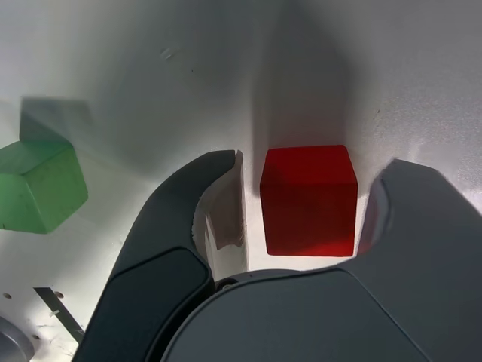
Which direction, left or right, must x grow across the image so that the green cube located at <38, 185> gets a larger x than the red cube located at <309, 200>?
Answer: left
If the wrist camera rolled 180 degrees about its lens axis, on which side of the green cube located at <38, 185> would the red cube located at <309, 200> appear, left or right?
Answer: left
